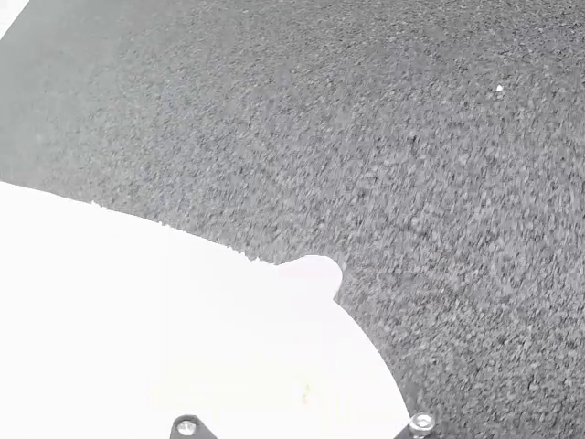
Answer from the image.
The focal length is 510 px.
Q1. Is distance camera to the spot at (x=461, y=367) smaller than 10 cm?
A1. No.

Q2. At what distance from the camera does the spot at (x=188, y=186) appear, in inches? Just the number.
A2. 9.7

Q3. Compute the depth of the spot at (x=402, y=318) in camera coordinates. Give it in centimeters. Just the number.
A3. 17.1

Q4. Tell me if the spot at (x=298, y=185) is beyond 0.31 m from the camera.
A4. No.

